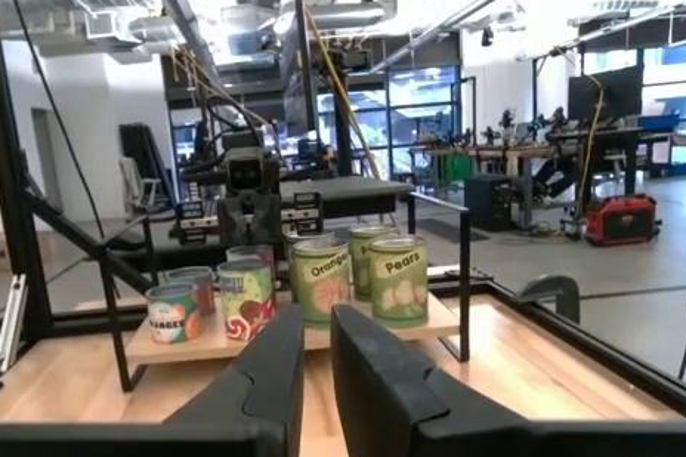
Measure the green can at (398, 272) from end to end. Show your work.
Physical size ~ 10.6 cm
Edge pixels: (397, 237), (400, 327)
Size in the image = sqrt((400 - 397)**2 + (327 - 237)**2) = 90 px
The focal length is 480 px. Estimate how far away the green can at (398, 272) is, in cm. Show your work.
Distance from the camera = focal length * physical size / size in the image = 480 * 10.6 / 90 = 56.5 cm
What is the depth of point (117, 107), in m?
5.89
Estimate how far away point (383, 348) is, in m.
0.08
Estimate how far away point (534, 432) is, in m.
0.04
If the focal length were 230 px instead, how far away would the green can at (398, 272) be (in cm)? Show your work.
Distance from the camera = focal length * physical size / size in the image = 230 * 10.6 / 90 = 27.1 cm
